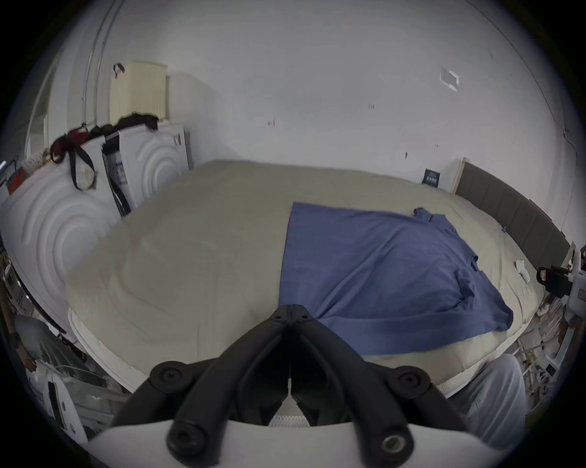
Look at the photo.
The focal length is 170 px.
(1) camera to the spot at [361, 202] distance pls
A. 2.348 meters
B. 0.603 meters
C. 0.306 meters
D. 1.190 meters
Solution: B.
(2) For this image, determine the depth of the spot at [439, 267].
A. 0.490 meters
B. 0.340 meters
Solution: B.
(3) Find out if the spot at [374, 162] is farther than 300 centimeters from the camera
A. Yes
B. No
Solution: B.
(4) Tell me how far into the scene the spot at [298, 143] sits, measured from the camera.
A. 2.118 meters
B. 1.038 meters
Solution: B.
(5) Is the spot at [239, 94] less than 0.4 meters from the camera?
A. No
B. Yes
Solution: A.
